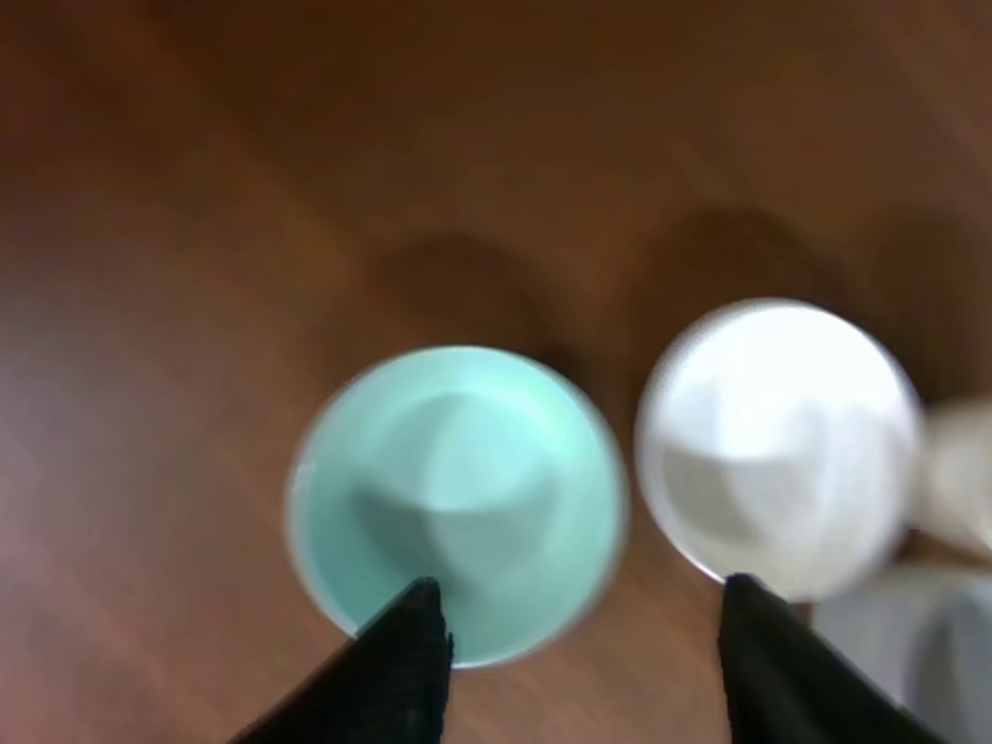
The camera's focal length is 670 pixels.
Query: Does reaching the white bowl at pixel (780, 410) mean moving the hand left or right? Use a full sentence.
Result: Relative to my fingers, the white bowl at pixel (780, 410) is on my right.
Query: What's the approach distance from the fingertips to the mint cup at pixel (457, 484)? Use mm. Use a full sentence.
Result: Along the gripper's pointing direction, the mint cup at pixel (457, 484) lies ahead of the fingertips by 174mm.
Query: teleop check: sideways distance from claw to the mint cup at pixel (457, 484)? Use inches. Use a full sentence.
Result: The off-center distance of the mint cup at pixel (457, 484) from the gripper centerline is 2.3in to the left.
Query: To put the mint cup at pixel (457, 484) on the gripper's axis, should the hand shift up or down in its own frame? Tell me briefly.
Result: It's down.
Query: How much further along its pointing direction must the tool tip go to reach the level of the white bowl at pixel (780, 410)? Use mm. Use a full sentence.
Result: In the gripper's forward direction, the gap from the tips to the white bowl at pixel (780, 410) measures 213mm.
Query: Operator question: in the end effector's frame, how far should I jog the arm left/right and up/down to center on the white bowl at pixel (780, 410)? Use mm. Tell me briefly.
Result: The gripper should go 91mm to the right and 86mm down.
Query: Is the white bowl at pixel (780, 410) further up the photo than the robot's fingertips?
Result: Yes.
